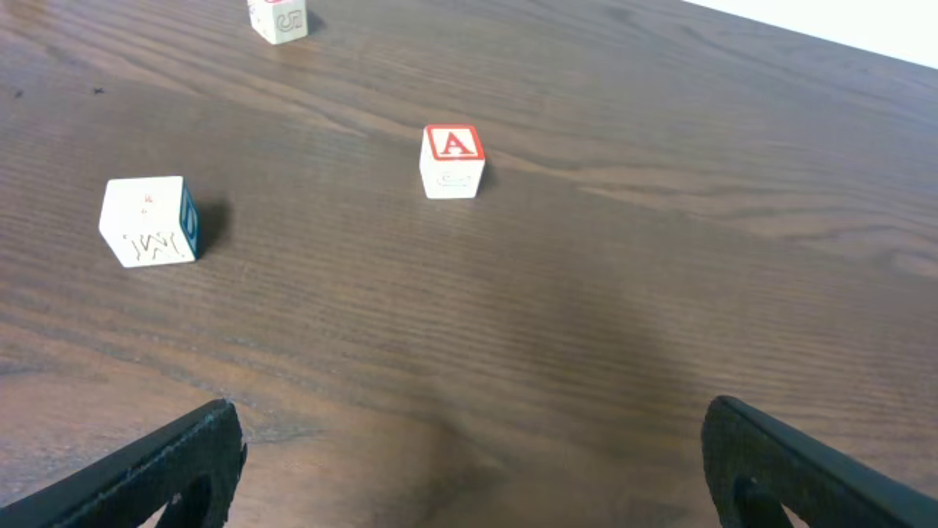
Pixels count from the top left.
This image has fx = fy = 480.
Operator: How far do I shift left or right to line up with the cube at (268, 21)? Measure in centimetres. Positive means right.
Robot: -14
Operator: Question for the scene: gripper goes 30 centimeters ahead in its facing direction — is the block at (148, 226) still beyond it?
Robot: Nope
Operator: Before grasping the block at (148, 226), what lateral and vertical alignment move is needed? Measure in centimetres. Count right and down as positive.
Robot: [-14, 0]
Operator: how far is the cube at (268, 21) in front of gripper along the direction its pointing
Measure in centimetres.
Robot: 29
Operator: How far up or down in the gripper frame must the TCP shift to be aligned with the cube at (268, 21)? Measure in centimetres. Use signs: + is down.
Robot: -9
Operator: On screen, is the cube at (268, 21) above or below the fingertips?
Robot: Above
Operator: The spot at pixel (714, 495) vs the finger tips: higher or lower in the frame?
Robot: Lower
